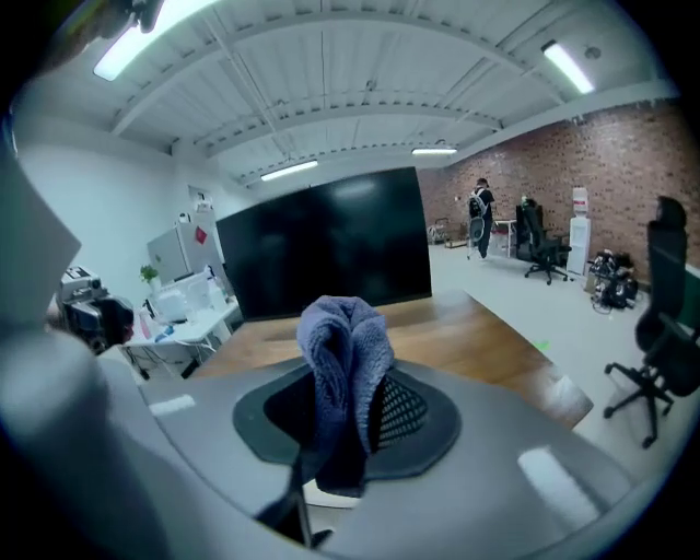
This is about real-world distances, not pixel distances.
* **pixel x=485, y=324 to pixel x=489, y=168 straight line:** 4.5 meters
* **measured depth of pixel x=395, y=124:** 2.4 meters
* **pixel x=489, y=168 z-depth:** 2.8 meters
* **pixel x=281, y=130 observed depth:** 1.8 meters
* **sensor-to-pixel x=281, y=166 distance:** 3.2 meters
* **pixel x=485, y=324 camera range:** 0.4 meters
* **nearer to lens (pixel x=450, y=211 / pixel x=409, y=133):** Pixel x=409, y=133
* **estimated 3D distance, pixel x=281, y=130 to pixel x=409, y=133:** 2.6 meters
